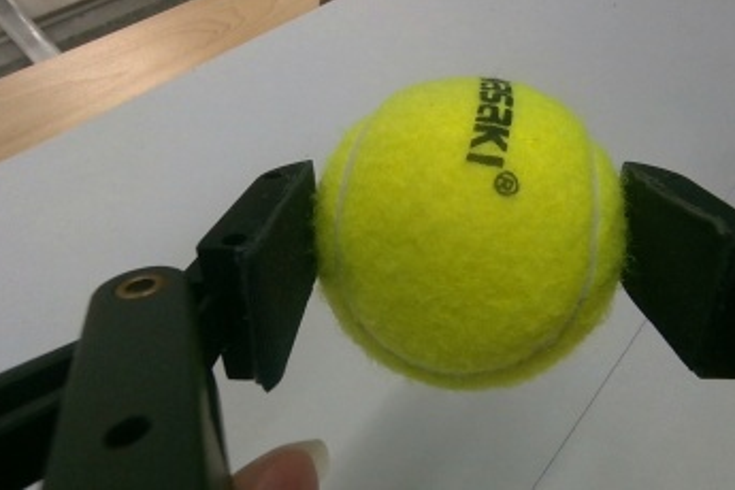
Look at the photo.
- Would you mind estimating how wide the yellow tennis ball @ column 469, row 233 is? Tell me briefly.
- The breadth of the yellow tennis ball @ column 469, row 233 is about 66 mm.
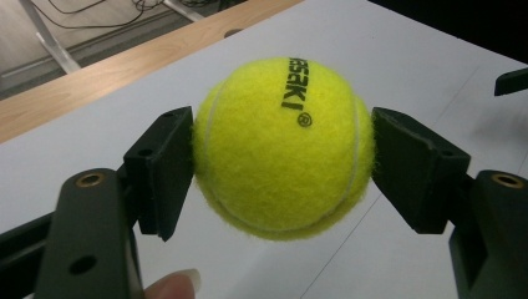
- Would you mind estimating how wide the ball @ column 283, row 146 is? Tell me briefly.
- The breadth of the ball @ column 283, row 146 is about 66 mm.
